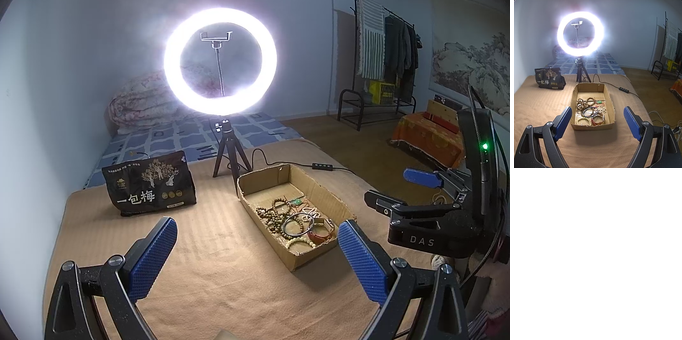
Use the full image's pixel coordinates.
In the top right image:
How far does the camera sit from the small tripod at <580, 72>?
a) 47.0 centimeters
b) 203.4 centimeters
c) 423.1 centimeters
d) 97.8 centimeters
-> a
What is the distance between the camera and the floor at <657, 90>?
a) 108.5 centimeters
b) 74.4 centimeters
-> a
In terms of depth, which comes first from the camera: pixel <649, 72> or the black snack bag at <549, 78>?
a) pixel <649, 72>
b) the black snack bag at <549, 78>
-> b
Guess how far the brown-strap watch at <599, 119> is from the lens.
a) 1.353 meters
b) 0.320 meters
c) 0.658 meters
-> b
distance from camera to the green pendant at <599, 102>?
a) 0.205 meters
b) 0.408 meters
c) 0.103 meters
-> b
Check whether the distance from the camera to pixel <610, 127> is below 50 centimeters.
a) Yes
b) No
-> a
